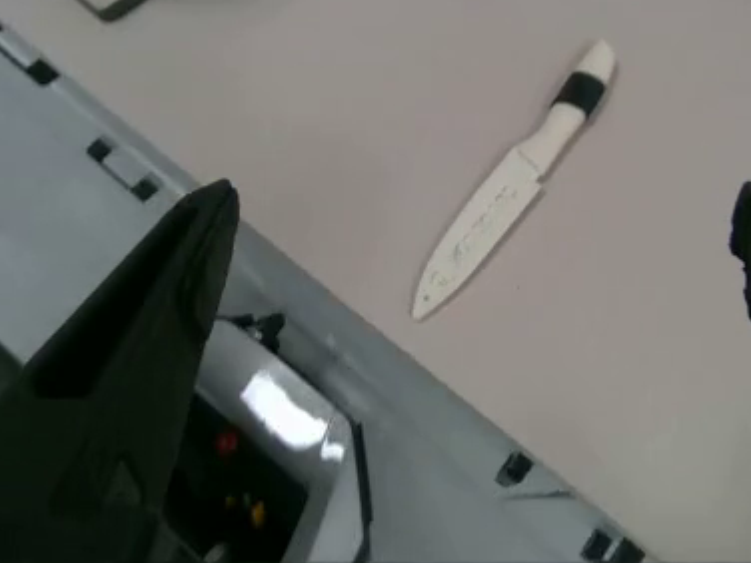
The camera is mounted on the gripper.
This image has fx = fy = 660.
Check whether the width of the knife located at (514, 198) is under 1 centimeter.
no
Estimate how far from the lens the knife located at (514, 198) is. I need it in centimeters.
approx. 33.3 centimeters
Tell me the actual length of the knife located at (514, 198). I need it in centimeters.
approx. 17.7 centimeters
